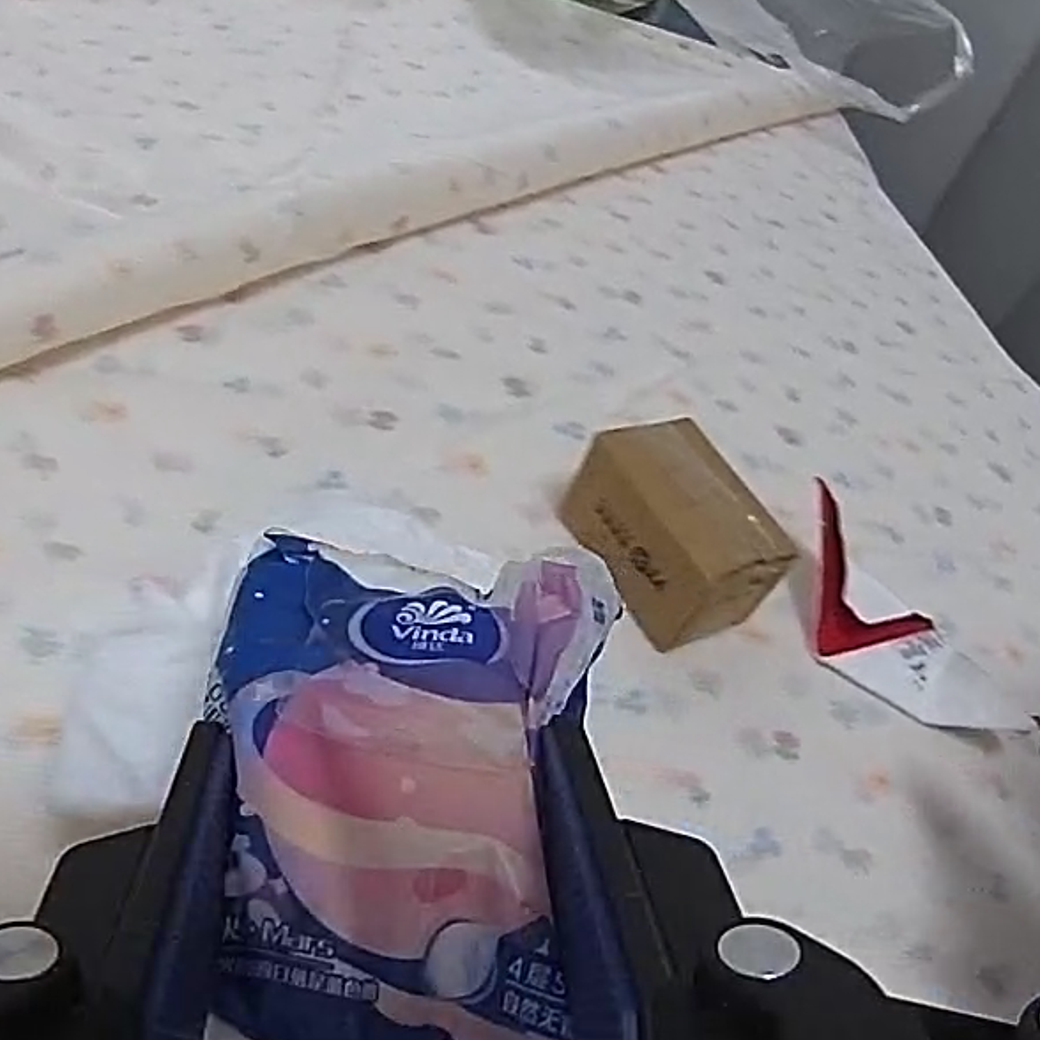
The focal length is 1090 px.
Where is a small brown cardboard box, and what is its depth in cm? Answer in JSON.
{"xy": [660, 504], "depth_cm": 23.2}
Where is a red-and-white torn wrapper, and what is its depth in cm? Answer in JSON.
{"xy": [867, 632], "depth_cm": 25.2}
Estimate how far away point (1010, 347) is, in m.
0.691
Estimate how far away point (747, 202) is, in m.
0.443
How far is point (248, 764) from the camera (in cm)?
11.2
